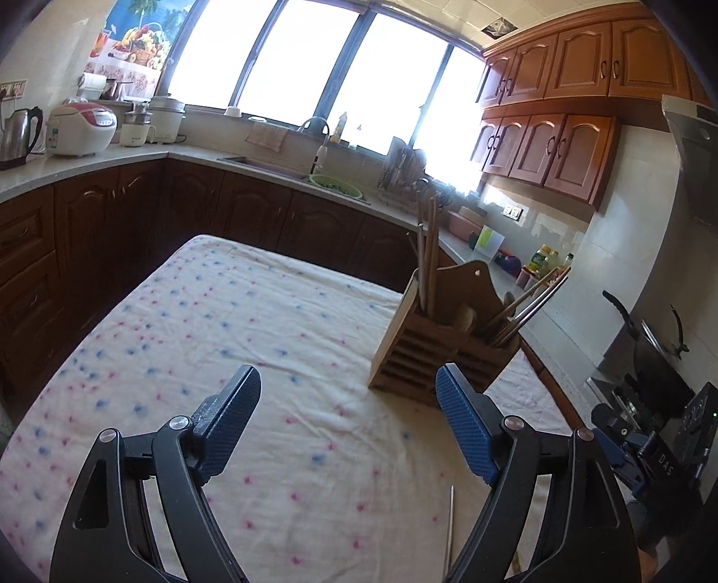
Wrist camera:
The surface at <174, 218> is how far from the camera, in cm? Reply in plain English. The distance between the lens and the surface at <174, 218> is 120.6 cm.
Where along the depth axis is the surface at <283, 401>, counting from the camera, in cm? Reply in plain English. The surface at <283, 401> is at a depth of 26.1 cm.
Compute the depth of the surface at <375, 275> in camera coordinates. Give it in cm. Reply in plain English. The depth of the surface at <375, 275> is 141.3 cm.
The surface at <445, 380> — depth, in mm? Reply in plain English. The range from the camera to the surface at <445, 380> is 104 mm.
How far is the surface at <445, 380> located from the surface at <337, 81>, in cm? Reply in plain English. From the surface at <445, 380> to the surface at <337, 81> it is 206.6 cm.
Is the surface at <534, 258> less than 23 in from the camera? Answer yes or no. no
